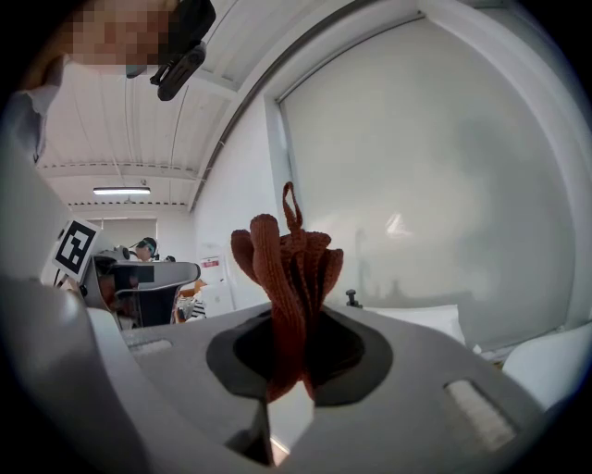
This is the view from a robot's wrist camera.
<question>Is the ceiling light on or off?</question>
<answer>Switched on</answer>
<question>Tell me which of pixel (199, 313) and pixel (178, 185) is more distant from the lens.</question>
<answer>pixel (178, 185)</answer>
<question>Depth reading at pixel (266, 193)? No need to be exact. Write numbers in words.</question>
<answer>ninety-four centimetres</answer>
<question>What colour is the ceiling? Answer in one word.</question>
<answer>White</answer>
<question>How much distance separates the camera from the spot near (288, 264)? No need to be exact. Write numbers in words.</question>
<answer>eight centimetres</answer>
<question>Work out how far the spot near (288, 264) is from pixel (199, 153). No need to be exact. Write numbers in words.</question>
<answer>two hundred seventy-eight centimetres</answer>
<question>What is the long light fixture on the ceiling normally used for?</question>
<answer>It is used to light up the room.</answer>
